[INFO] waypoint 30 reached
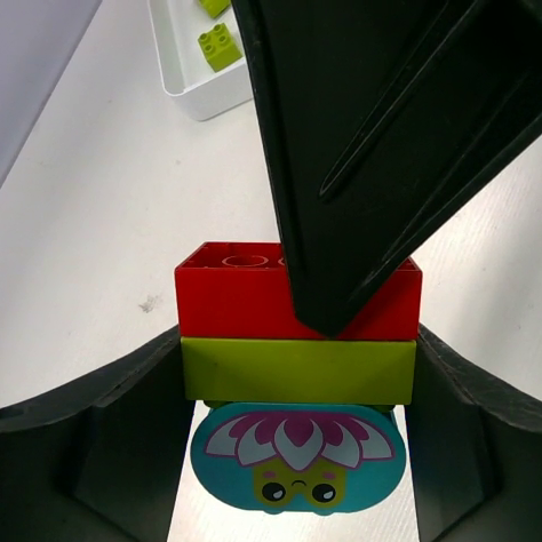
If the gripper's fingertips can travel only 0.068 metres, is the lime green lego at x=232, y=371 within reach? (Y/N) Y
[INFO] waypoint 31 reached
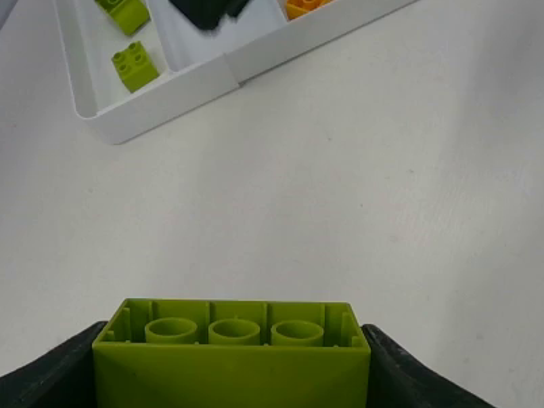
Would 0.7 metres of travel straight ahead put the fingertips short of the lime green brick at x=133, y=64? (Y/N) N
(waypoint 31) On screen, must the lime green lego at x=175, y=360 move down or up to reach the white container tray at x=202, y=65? Up
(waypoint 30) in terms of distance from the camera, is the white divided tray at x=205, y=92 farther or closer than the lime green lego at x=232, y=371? Farther
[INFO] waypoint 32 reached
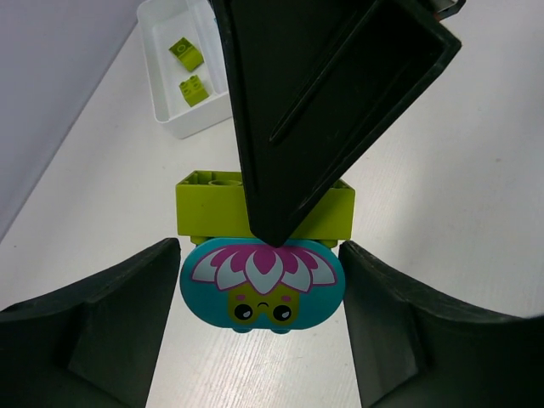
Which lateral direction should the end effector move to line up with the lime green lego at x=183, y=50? Left
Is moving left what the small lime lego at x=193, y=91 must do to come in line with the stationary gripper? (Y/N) N
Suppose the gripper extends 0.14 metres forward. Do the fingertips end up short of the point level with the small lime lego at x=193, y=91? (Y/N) Y
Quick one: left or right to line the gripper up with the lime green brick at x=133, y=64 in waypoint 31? Left
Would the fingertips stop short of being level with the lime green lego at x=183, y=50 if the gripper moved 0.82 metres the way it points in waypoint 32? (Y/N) N
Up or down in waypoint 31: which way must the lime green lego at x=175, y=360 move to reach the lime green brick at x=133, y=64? Up
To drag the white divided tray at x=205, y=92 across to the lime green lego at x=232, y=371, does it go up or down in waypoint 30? Down
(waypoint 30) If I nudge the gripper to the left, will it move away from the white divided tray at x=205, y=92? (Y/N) N
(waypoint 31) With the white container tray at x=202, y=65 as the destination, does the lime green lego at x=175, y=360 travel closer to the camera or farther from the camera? Farther
